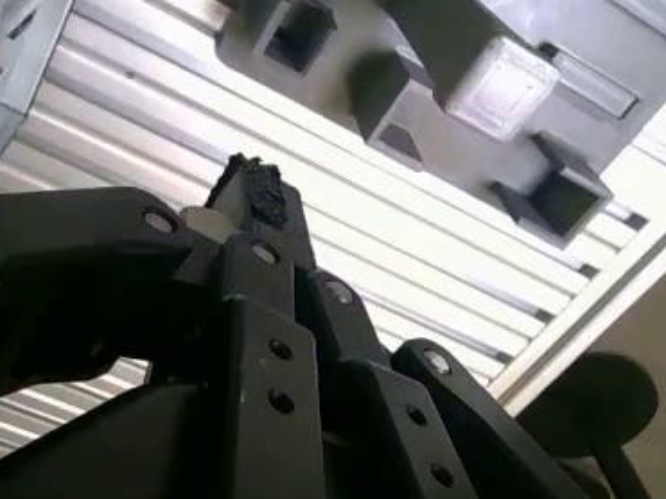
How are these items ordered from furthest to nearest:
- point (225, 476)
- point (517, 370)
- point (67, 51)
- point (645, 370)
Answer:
point (645, 370) > point (517, 370) > point (67, 51) > point (225, 476)

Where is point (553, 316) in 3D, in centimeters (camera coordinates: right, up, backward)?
(13.9, -4.2, -47.6)

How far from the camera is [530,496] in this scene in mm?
100

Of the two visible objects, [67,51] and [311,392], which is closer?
[311,392]

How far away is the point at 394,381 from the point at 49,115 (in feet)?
1.034

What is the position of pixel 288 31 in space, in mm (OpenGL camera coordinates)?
(-21, 102, -328)

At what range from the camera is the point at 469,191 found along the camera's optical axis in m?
0.405

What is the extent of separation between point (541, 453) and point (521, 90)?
0.145m

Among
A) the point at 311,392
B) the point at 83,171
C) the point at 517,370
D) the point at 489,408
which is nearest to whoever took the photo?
the point at 311,392

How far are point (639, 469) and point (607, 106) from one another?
67.06 inches

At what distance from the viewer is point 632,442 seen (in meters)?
1.793

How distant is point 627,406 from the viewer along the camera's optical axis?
1699 millimetres

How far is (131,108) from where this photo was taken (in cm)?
36.1

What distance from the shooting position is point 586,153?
0.396 m

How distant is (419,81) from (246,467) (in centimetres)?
28.2

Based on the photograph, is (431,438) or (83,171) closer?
(431,438)

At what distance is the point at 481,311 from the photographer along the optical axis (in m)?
0.465

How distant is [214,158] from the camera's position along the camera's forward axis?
38.3 centimetres

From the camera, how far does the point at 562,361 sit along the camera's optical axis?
493 mm

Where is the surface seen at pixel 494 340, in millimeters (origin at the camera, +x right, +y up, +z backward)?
(103, -58, -479)

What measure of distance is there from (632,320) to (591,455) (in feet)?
1.260

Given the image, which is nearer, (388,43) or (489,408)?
(489,408)

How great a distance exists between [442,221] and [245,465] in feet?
1.189
